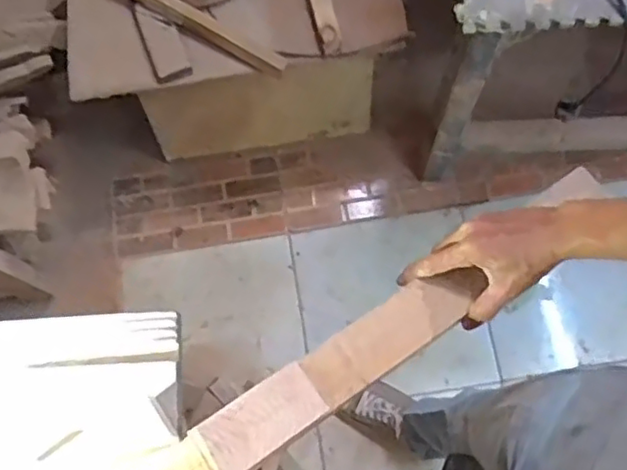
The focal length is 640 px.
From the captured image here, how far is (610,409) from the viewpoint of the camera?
48.7 centimetres

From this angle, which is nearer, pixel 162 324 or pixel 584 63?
pixel 162 324

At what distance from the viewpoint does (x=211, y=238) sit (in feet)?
4.766

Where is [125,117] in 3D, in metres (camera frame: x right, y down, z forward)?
(-0.437, -0.273, 1.488)

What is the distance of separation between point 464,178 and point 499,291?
0.880m

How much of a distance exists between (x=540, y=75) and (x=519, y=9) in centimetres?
70.1

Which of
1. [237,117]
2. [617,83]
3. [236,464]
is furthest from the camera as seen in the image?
[617,83]

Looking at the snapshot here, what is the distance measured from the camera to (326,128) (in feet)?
4.836

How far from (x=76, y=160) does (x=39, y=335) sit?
935mm

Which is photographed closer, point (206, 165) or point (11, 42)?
point (11, 42)

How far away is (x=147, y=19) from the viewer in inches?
47.35

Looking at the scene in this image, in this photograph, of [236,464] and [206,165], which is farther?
[206,165]

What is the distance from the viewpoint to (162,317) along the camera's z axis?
0.647m

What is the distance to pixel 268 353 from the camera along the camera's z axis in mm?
1374

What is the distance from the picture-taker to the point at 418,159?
1.501m

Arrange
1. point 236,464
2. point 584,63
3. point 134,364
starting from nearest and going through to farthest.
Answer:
point 236,464 < point 134,364 < point 584,63

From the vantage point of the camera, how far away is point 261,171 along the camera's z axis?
1482 mm

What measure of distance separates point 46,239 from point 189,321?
37.1 cm

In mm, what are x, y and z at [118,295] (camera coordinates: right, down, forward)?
(-423, 131, 1386)

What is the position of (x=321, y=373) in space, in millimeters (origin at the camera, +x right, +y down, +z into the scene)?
(7, 130, 602)

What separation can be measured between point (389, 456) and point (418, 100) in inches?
32.08

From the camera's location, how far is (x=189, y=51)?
1170 millimetres

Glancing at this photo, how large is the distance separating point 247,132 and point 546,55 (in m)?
0.686
